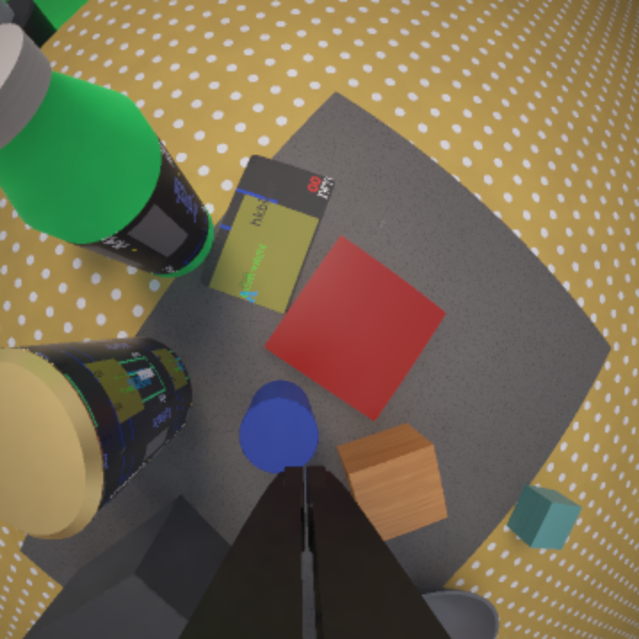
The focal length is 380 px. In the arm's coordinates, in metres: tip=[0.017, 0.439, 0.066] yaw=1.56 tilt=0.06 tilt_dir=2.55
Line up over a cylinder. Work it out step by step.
Cylinder: pixel (278, 428)
Going straight down, the gripper lands at: (299, 441)
Offset right in the picture ~ -0.009 m
Offset up in the picture ~ 0.006 m
Picture right, in the arm's axes = (cos(yaw), sin(yaw)) = (cos(1.56), sin(1.56)) = (0.011, 1.000)
Picture up, in the arm's axes = (-sin(yaw), cos(yaw)) = (-1.000, 0.011)
Move = offset right * picture right + offset up * picture up = -0.009 * (0.011, 1.000) + 0.006 * (-1.000, 0.011) = (-0.006, -0.009) m
Target = tip + move = (0.017, 0.439) + (-0.006, -0.009) = (0.011, 0.430) m
Distance to move = sqrt((-0.006)**2 + (-0.009)**2) = 0.011 m
Lined up before the move (within 0.02 m)? 0.011 < 0.02, so yes
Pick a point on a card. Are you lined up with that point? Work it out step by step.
Card: pixel (267, 232)
Going straight down, the gripper lands at: (299, 441)
Offset right in the picture ~ -0.014 m
Offset up in the picture ~ 0.104 m
Picture right, in the arm's axes = (cos(yaw), sin(yaw)) = (cos(1.56), sin(1.56)) = (0.011, 1.000)
Picture up, in the arm's axes = (-sin(yaw), cos(yaw)) = (-1.000, 0.011)
Move = offset right * picture right + offset up * picture up = -0.014 * (0.011, 1.000) + 0.104 * (-1.000, 0.011) = (-0.104, -0.013) m
Target = tip + move = (0.017, 0.439) + (-0.104, -0.013) = (-0.087, 0.426) m
Distance to move = sqrt((-0.104)**2 + (-0.013)**2) = 0.105 m
Lined up (within 0.02 m)? 0.105 >= 0.02, so no
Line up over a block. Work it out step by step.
Block: pixel (394, 479)
Going straight down, the gripper lands at: (299, 441)
Offset right in the picture ~ 0.047 m
Offset up in the picture ~ -0.026 m
Picture right, in the arm's axes = (cos(yaw), sin(yaw)) = (cos(1.56), sin(1.56)) = (0.011, 1.000)
Picture up, in the arm's axes = (-sin(yaw), cos(yaw)) = (-1.000, 0.011)
Move = offset right * picture right + offset up * picture up = 0.047 * (0.011, 1.000) + (-0.026) * (-1.000, 0.011) = (0.027, 0.047) m
Target = tip + move = (0.017, 0.439) + (0.027, 0.047) = (0.044, 0.486) m
Distance to move = sqrt(0.027**2 + 0.047**2) = 0.054 m
Lined up before the move (within 0.02 m)? 0.054 >= 0.02, so no
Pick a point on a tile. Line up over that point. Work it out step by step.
Tile: pixel (356, 328)
Going straight down, the gripper lands at: (299, 441)
Offset right in the picture ~ 0.034 m
Offset up in the picture ~ 0.048 m
Picture right, in the arm's axes = (cos(yaw), sin(yaw)) = (cos(1.56), sin(1.56)) = (0.011, 1.000)
Picture up, in the arm's axes = (-sin(yaw), cos(yaw)) = (-1.000, 0.011)
Move = offset right * picture right + offset up * picture up = 0.034 * (0.011, 1.000) + 0.048 * (-1.000, 0.011) = (-0.048, 0.035) m
Target = tip + move = (0.017, 0.439) + (-0.048, 0.035) = (-0.031, 0.474) m
Distance to move = sqrt((-0.048)**2 + 0.035**2) = 0.059 m
Lined up before the move (within 0.02 m)? 0.059 >= 0.02, so no
